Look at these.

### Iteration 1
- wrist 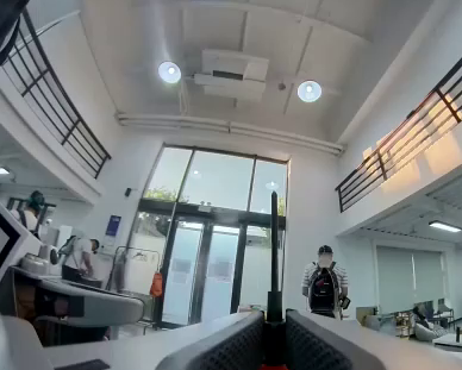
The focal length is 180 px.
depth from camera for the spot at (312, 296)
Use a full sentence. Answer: From the viewpoint of this photo, the spot at (312, 296) is 1.53 m away.

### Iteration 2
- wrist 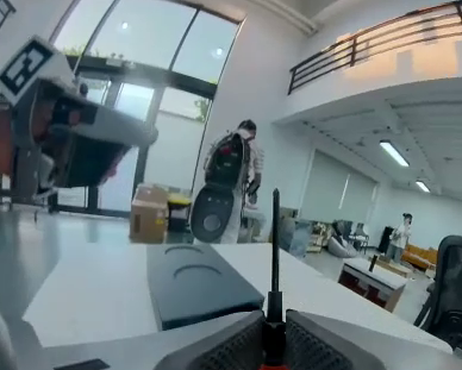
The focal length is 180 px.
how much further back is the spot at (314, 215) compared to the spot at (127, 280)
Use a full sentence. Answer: Along the optical axis, the spot at (314, 215) is offset behind the spot at (127, 280) by 3.90 m.
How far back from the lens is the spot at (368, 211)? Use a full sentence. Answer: The spot at (368, 211) appears at a camera distance of 5.01 m.
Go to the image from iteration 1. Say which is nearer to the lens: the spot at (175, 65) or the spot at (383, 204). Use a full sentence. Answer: Between the spot at (383, 204) and the spot at (175, 65), the nearer to the camera turns out to be the spot at (383, 204).
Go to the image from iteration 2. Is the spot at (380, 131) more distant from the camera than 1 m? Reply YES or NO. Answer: YES
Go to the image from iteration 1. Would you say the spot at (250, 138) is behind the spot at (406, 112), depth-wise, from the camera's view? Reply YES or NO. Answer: YES
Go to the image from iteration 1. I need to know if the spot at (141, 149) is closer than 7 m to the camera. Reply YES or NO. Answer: YES
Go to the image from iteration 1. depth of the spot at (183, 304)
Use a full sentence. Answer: The distance from the camera to the spot at (183, 304) is 3.17 m.
